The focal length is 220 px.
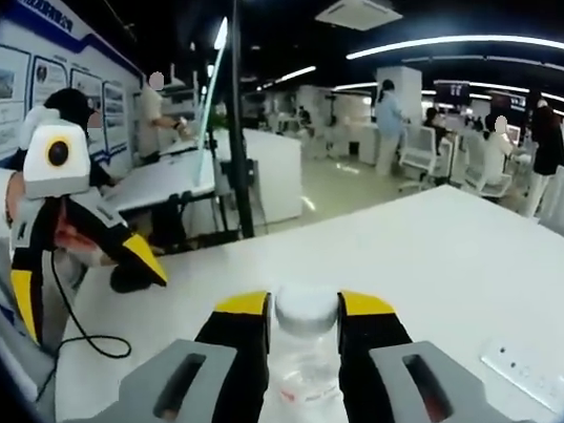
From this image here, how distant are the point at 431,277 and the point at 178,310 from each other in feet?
1.378

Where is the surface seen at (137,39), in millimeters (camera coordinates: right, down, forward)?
(-2614, -2844, 2314)

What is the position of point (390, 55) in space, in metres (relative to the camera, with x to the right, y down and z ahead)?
(2.421, -3.533, 3.674)

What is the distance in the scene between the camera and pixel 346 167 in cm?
378.1

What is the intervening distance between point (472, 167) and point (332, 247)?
2.429 meters

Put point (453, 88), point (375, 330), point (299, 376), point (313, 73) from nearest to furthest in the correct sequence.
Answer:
point (375, 330)
point (299, 376)
point (453, 88)
point (313, 73)

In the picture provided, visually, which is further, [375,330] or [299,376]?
[299,376]

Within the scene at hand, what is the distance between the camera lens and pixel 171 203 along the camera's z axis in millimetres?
335

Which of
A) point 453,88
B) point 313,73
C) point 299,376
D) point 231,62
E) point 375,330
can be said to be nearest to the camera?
point 375,330

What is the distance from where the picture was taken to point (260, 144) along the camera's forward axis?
178.6 cm

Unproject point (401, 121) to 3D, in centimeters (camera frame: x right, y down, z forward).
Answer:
(172.0, -128.4, 267.6)

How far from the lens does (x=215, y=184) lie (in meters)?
0.410

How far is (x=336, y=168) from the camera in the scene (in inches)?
147.97

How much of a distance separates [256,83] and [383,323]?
5349mm

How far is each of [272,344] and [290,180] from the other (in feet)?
5.678

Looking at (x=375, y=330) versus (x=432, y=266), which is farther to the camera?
(x=432, y=266)

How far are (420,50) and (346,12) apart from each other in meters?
2.595

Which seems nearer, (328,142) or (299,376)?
(299,376)

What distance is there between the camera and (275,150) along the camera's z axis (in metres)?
1.782

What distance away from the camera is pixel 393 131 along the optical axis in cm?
281.6

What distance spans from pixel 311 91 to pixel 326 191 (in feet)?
10.437

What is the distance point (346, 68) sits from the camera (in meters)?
4.412

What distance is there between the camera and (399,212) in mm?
544
